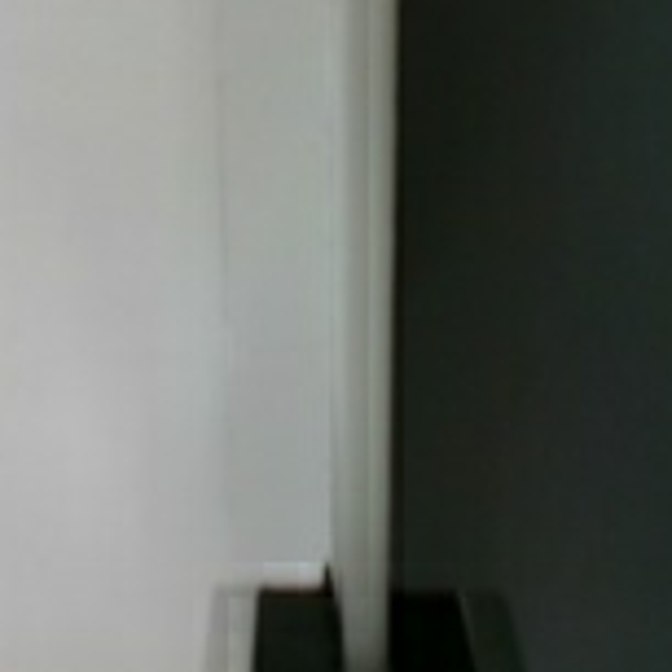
Let me check the distance from the surface at (125, 327) to the surface at (639, 458).
Answer: Around 15.2 cm.
Is the surface at (599, 261) set back farther from the camera than the surface at (125, 327)? Yes or no?
Answer: yes
camera distance: the surface at (661, 336) less than the surface at (10, 107)? Yes or no?
Answer: no
What's the camera depth reading for the surface at (639, 331)?
Answer: Somewhere near 20.3 cm.
